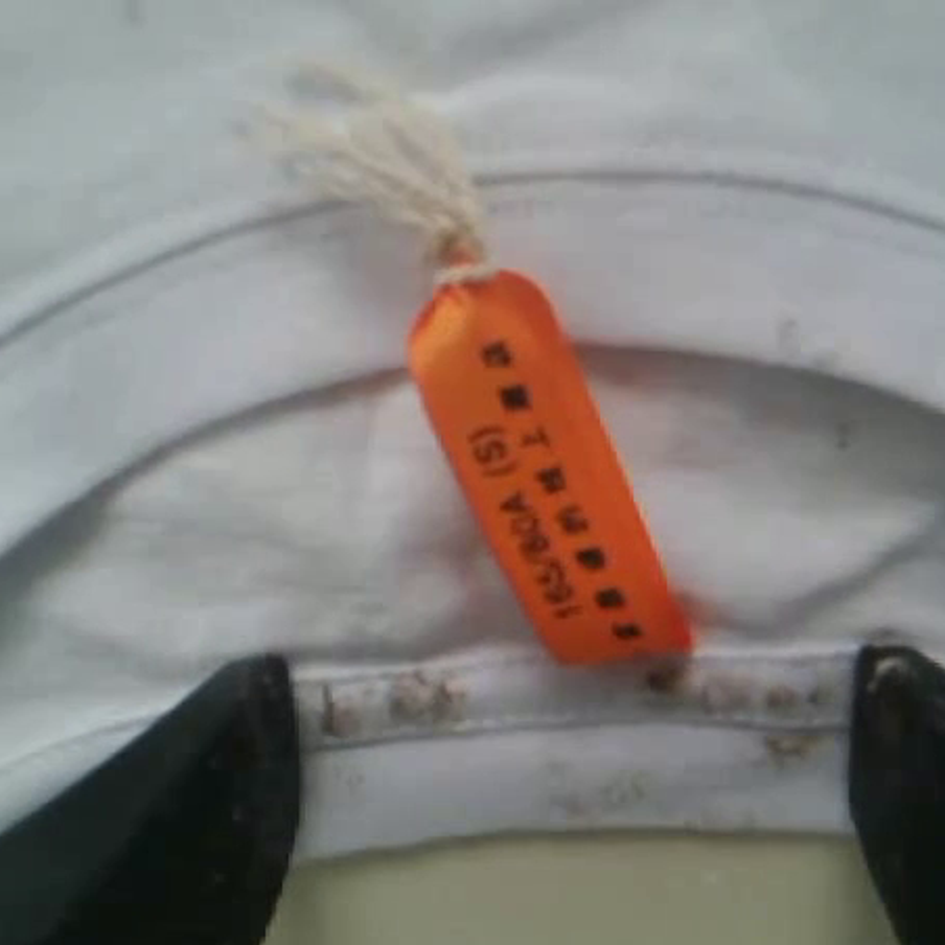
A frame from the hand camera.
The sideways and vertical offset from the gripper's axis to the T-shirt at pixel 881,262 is 3cm to the right and 5cm up.
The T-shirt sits 11cm from the camera.
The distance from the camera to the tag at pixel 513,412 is 10cm.
